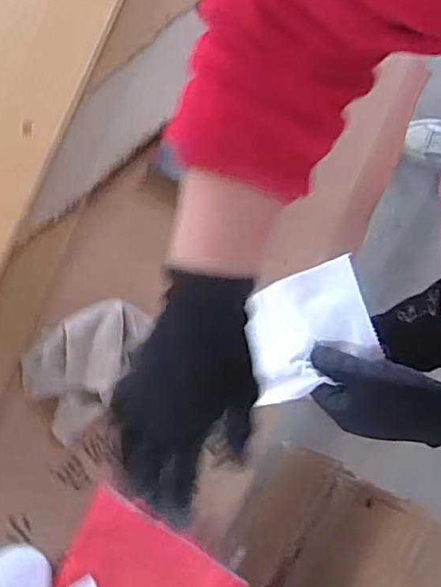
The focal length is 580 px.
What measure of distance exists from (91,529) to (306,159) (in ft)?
1.387

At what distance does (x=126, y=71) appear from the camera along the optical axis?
0.663 m

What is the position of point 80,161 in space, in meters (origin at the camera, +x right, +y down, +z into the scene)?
(-0.161, -0.152, 0.660)

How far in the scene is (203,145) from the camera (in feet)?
1.044

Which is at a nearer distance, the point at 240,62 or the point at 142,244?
the point at 240,62

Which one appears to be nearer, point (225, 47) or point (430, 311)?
point (225, 47)

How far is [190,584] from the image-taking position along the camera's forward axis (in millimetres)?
541

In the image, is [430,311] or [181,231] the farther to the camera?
[430,311]

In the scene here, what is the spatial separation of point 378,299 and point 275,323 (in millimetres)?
864

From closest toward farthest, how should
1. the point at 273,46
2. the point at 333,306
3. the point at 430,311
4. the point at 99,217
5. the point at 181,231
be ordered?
the point at 273,46, the point at 181,231, the point at 333,306, the point at 99,217, the point at 430,311

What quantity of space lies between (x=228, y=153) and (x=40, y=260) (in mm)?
376

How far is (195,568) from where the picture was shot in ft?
1.784

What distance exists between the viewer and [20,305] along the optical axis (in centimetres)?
63.3

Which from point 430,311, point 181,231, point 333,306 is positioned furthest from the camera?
point 430,311

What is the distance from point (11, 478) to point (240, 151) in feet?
1.497

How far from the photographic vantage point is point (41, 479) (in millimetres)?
604

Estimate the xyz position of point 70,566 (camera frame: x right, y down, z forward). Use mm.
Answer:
(-147, 268, 558)

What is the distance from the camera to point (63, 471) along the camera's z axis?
0.595 m

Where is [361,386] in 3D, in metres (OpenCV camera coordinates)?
(0.114, 0.075, 0.470)

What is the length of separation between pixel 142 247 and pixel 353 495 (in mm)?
434

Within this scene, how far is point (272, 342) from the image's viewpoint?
0.503m

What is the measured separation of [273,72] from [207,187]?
2.80 inches

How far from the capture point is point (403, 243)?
1.340m
